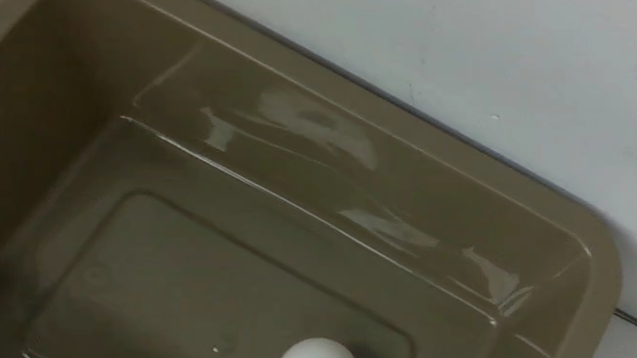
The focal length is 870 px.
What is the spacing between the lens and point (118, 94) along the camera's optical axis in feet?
1.587

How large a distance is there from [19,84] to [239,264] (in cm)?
13.4

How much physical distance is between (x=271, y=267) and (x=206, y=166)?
69mm

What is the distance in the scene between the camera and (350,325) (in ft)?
1.480

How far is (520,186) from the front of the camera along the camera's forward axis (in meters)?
0.387

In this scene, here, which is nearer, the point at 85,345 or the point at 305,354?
the point at 305,354

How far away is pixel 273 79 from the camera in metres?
0.409

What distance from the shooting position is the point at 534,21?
0.314 meters

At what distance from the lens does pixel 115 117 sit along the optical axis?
1.625 feet

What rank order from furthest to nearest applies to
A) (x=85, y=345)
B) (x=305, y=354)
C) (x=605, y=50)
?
(x=85, y=345) → (x=305, y=354) → (x=605, y=50)

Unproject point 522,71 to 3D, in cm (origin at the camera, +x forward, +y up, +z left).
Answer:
(34.0, 4.2, -7.9)

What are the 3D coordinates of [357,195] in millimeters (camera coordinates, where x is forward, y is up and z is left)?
(452, -9, -20)

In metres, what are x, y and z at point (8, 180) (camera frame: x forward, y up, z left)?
(0.444, -0.002, 0.149)

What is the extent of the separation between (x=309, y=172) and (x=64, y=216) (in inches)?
5.10

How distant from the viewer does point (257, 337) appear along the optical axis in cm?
44.7

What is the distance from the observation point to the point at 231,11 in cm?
42.8

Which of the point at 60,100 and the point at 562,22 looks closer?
the point at 562,22

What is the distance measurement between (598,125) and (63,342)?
10.91 inches

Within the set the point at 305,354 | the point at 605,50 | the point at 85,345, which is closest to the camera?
the point at 605,50

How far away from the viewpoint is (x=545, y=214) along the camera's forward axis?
38.1cm

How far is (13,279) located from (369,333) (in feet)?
0.592

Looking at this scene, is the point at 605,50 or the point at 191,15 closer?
the point at 605,50

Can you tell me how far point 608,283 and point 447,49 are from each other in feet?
0.405
